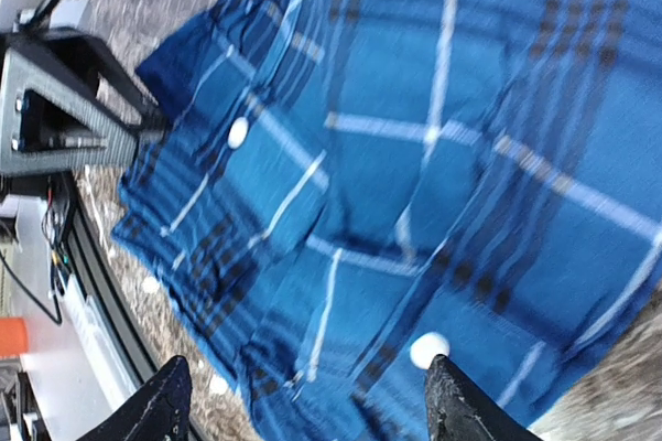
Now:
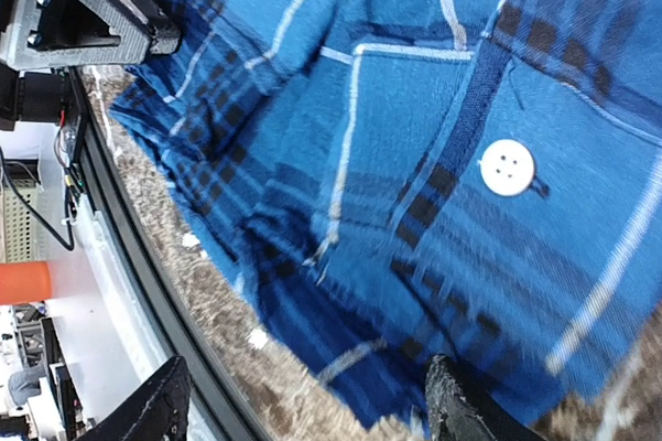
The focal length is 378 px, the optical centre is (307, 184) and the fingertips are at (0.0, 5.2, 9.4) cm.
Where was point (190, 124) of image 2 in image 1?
[199, 273]
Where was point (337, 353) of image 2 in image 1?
out of view
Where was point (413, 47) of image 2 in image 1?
[376, 258]
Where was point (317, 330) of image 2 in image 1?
[286, 437]
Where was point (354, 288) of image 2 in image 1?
[319, 404]
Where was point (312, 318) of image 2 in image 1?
[284, 429]
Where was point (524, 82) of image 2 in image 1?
[447, 302]
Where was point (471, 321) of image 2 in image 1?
[401, 436]
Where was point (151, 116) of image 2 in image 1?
[151, 245]
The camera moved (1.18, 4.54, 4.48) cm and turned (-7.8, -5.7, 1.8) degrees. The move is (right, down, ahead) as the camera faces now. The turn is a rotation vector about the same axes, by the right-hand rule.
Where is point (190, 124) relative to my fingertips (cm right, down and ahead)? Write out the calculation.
In image 1: (199, 273)
Lens distortion: too large to triangulate
Estimated depth ~ 14.7 cm
Right of the camera ~ -4.8 cm
Down from the camera ~ -2.5 cm
From the fingertips = (right, down, depth) - fingertips = (-4.8, -2.5, 14.7) - (0.0, 5.2, 9.4) = (-4.8, -7.7, 5.3) cm
Is that point where the fingertips would close? no
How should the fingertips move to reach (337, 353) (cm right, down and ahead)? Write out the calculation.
In image 1: out of view, so can't triangulate
Estimated depth ~ 10.3 cm
Right of the camera ~ 0.9 cm
Down from the camera ~ 4.9 cm
From the fingertips = (right, down, depth) - fingertips = (0.9, 4.9, 10.3) - (0.0, 5.2, 9.4) = (0.9, -0.3, 0.9) cm
Is that point where the fingertips would close? maybe
